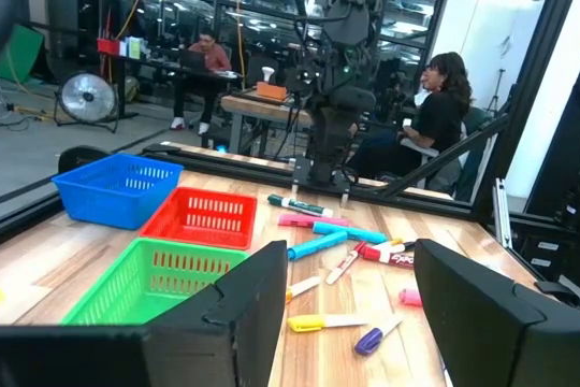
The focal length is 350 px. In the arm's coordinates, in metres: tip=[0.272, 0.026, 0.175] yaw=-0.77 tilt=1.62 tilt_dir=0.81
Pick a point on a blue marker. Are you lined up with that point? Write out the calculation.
Blue marker: at (302, 251)
Where the gripper would land if lowered straight down: below the picture
Gap right in the picture ≈ -0.015 m
Gap up in the picture ≈ 0.333 m
Picture right, in the arm's axes = (cos(yaw), sin(yaw)) = (cos(-0.77), sin(-0.77)) = (0.718, -0.696)
Picture up, in the arm's axes = (-sin(yaw), cos(yaw)) = (0.696, 0.718)
Move = gap right × picture right + gap up × picture up = -0.015 × (0.718, -0.696) + 0.333 × (0.696, 0.718) = (0.221, 0.250) m
Target = tip + move = (0.272, 0.026) + (0.221, 0.250) = (0.493, 0.276) m
Length of the move = √(0.221² + 0.250²) = 0.334 m
Lined up (within 0.02 m)? 0.334 ≥ 0.02, so no
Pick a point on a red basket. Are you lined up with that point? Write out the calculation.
Red basket: at (202, 216)
Where the gripper would land if lowered straight down: below the picture
Gap right in the picture ≈ -0.164 m
Gap up in the picture ≈ 0.370 m
Picture right, in the arm's axes = (cos(yaw), sin(yaw)) = (cos(-0.77), sin(-0.77)) = (0.718, -0.696)
Picture up, in the arm's axes = (-sin(yaw), cos(yaw)) = (0.696, 0.718)
Move = gap right × picture right + gap up × picture up = -0.164 × (0.718, -0.696) + 0.370 × (0.696, 0.718) = (0.140, 0.380) m
Target = tip + move = (0.272, 0.026) + (0.140, 0.380) = (0.412, 0.406) m
Length of the move = √(0.140² + 0.380²) = 0.405 m
Lined up (within 0.02 m)? 0.405 ≥ 0.02, so no
